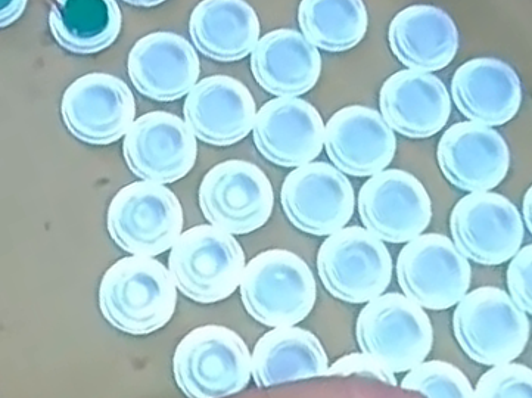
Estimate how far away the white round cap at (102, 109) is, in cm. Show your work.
Endpoints: (60, 109), (136, 109)
Physical span ≈ 2.4 cm
Span in pixels = 136 - 60 = 76 px
Focal length ≈ 1010 px
Distance from the camera = focal length × physical span / span in pixels = 1010 × 2.4 / 76 = 31.9 cm
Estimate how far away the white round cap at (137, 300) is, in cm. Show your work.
Endpoints: (137, 255), (137, 336)
Physical span ≈ 2.5 cm
Span in pixels = 336 - 255 = 81 px
Distance from the camera = focal length × physical span / span in pixels = 1010 × 2.5 / 81 = 31.2 cm
